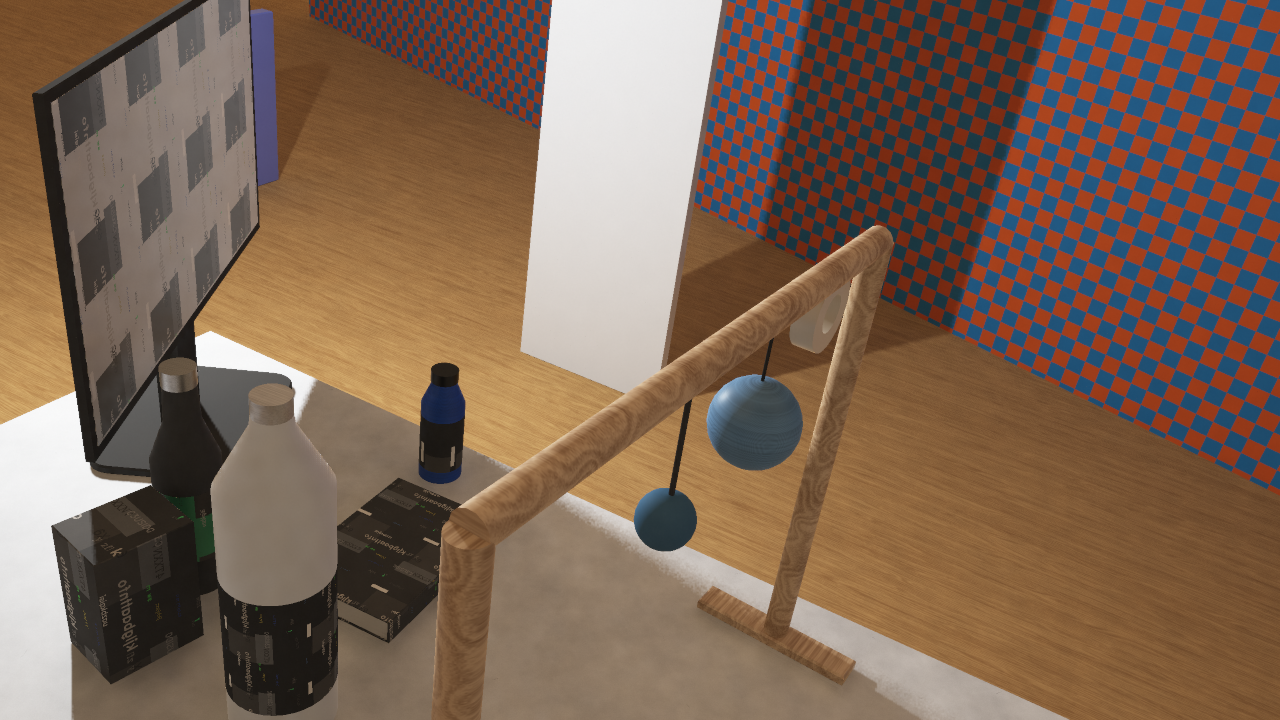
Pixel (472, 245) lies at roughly 135.8 in from the camera.
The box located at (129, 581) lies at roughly 34.1 in from the camera.
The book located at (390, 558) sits 41.0 in from the camera.
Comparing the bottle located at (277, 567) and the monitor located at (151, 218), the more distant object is the monitor.
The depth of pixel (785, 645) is 40.5 in.
